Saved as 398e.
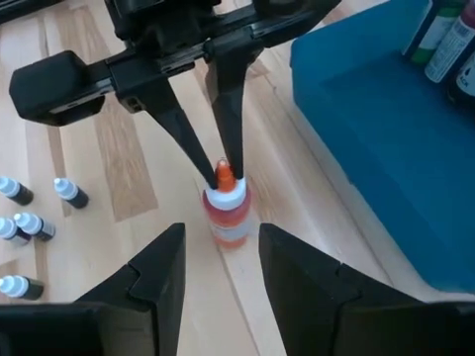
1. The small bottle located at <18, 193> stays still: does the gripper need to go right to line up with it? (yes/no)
No
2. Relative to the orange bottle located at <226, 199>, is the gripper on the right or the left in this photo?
left
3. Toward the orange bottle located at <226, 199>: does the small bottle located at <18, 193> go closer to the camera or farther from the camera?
closer
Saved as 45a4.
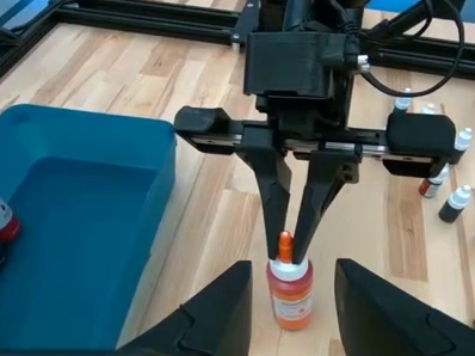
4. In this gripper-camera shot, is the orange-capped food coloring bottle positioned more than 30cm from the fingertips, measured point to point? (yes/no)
No
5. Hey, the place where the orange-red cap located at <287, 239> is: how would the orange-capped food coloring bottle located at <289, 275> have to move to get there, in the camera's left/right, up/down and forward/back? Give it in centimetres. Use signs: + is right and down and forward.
(-0.2, -2.5, -0.6)
